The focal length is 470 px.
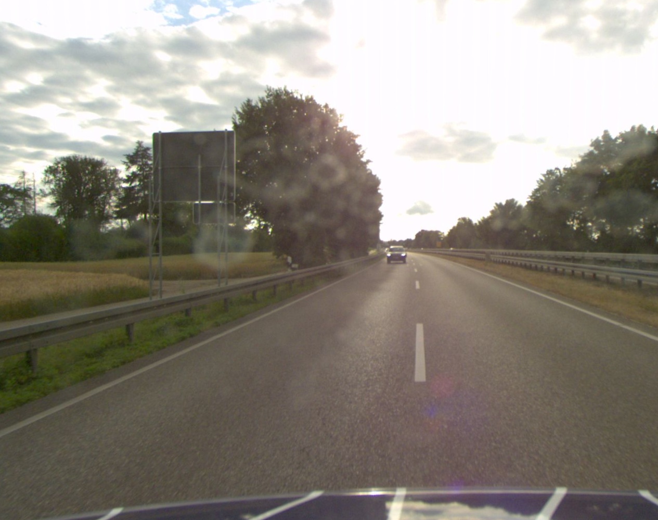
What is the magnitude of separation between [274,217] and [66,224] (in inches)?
1270

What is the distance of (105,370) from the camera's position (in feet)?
24.2

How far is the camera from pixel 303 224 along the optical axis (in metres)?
30.5

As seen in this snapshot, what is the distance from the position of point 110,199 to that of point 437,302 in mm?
75447

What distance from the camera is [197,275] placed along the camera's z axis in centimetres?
3872

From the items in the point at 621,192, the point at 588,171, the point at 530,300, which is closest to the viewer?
the point at 530,300

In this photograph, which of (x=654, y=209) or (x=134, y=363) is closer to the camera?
(x=134, y=363)

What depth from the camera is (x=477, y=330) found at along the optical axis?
875 centimetres

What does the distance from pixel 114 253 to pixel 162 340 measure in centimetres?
5331

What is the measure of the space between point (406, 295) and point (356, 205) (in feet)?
103

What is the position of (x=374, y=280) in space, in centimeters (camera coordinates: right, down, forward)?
(232, 100, 2251)

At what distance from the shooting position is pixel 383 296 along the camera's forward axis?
15.6m

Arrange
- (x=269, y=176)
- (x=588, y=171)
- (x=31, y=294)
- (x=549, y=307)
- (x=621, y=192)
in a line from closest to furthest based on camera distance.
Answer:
(x=549, y=307), (x=31, y=294), (x=269, y=176), (x=621, y=192), (x=588, y=171)

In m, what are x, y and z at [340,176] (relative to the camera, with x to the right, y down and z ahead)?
(1.18, -6.36, 36.39)

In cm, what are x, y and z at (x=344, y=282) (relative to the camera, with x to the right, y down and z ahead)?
(89, 105, 2177)

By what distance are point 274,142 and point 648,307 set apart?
21.7 metres

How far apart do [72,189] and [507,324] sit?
75518 millimetres

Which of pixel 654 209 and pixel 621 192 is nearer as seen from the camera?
pixel 654 209

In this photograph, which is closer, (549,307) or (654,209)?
(549,307)

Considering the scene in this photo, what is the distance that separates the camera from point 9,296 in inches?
710

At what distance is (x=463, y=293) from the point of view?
1536 cm

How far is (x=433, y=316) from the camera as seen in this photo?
10678mm

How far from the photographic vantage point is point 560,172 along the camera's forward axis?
5552 cm
